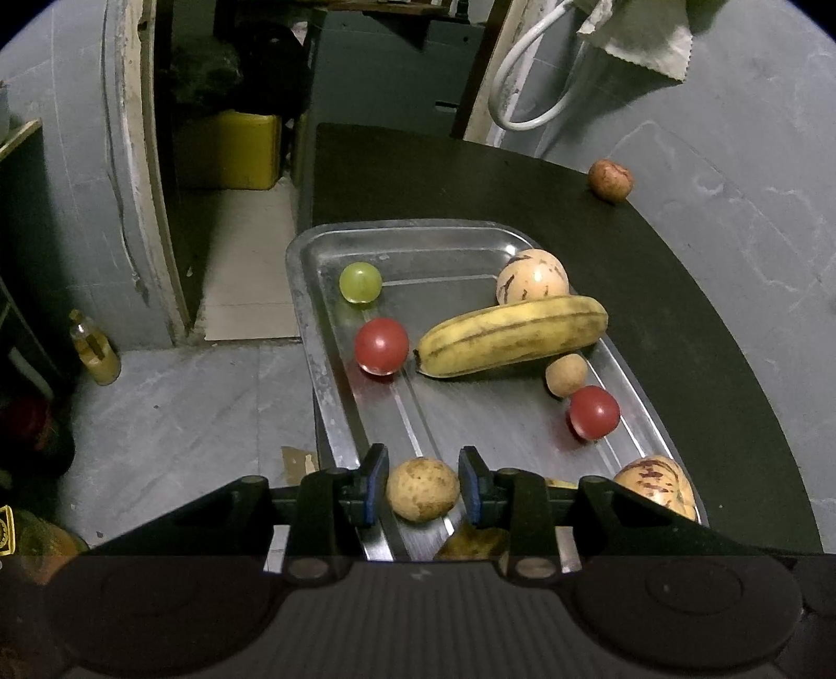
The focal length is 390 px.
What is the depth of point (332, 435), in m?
0.173
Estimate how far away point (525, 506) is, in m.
0.084
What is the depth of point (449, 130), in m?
1.064
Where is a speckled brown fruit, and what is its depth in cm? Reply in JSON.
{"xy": [422, 489], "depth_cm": 14.5}
